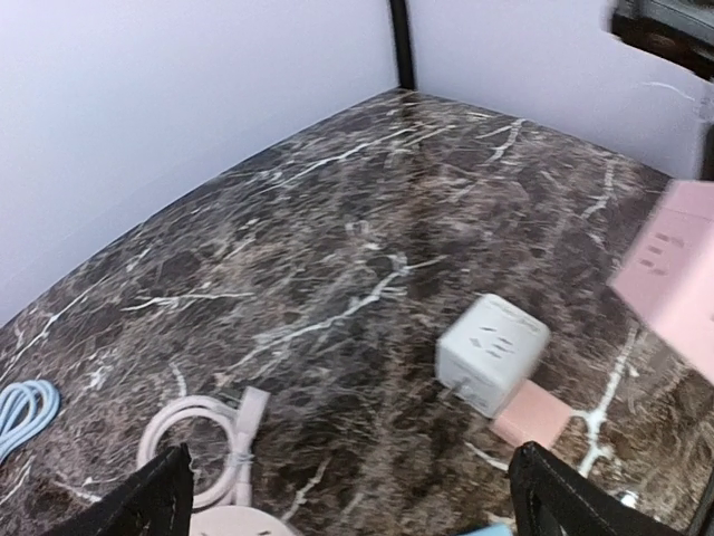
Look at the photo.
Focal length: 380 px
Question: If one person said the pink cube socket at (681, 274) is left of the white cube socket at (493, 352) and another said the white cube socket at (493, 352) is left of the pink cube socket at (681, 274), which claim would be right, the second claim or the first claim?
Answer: the second claim

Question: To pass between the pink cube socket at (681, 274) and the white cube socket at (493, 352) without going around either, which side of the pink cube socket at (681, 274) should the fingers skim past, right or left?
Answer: left

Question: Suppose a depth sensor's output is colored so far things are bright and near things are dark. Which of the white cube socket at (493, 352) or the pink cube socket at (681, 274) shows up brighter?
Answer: the white cube socket

